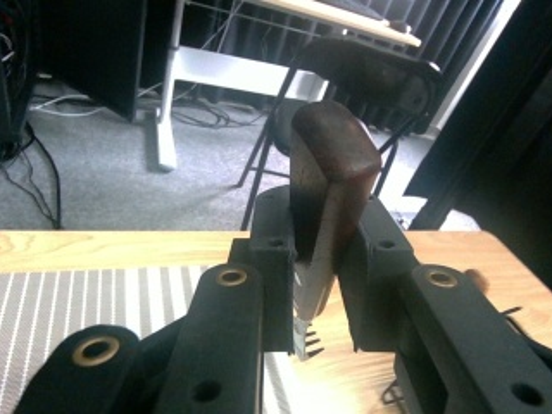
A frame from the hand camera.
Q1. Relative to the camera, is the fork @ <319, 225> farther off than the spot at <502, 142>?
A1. nope

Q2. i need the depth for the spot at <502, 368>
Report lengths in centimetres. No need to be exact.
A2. Measured from the camera, the spot at <502, 368> is 5 centimetres away.

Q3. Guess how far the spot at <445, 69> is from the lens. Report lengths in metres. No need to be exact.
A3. In camera coordinates, the spot at <445, 69> has a depth of 2.33 metres.

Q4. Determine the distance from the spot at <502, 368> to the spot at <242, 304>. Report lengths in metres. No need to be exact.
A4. From the spot at <502, 368> to the spot at <242, 304> it is 0.04 metres.

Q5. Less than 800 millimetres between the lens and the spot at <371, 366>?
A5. yep

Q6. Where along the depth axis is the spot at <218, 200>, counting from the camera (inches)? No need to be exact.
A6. The depth of the spot at <218, 200> is 58 inches.

